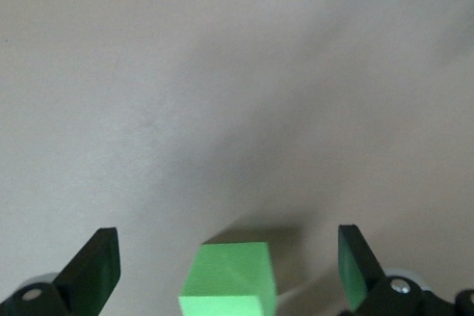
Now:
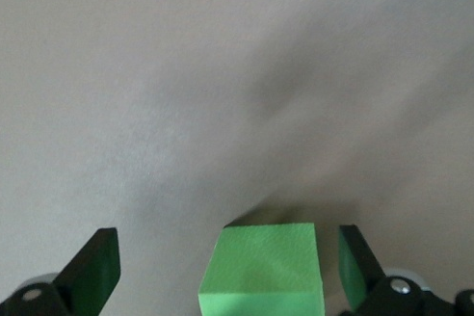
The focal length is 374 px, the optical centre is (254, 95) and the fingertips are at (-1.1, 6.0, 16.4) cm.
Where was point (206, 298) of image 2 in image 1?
[185, 300]
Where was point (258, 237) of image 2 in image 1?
[226, 253]
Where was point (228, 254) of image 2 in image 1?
[203, 266]
